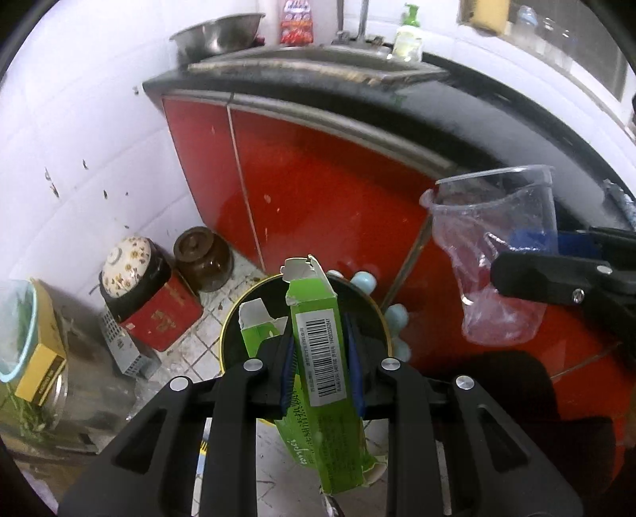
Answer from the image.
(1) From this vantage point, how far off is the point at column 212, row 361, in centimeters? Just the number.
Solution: 74.2
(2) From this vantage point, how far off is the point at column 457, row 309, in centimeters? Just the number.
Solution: 34.4
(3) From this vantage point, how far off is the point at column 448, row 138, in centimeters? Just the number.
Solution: 16.4
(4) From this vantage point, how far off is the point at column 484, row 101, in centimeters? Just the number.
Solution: 28.0
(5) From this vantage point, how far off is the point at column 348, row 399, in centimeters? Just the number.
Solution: 9.4
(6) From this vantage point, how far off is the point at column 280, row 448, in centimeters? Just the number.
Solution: 58.7
